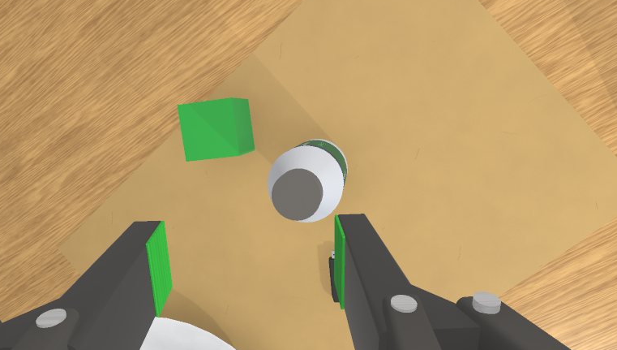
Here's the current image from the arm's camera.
**Give me the direct distance from the bottle at (308, 180) to the cube at (216, 128). In centimetres, please.**
11.2 cm

**Depth reading at the bottle at (308, 180)? In centimetres, please.**
23.3 cm

**So how far away from us is the cube at (216, 128) in this picture? In centimetres, please.**
30.8 cm

**Please tell me the depth of point (193, 91) as seen from the camera. In centimetres, please.**
35.5 cm

**Camera-to-point (404, 226) range? In centimetres, please.**
34.7 cm

**Is the gap between the camera and point (549, 204) smaller than 66 cm? Reply YES or NO.**
YES

**the depth at point (160, 321)? In centimetres, please.**
36.9 cm

